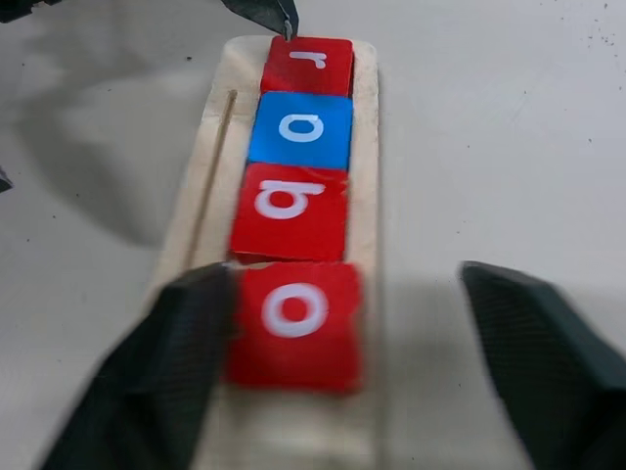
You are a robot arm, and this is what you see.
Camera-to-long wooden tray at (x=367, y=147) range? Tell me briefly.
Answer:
Roughly 12.8 cm.
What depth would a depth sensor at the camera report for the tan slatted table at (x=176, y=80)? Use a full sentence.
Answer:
No tan slatted table in view, so I can't say.
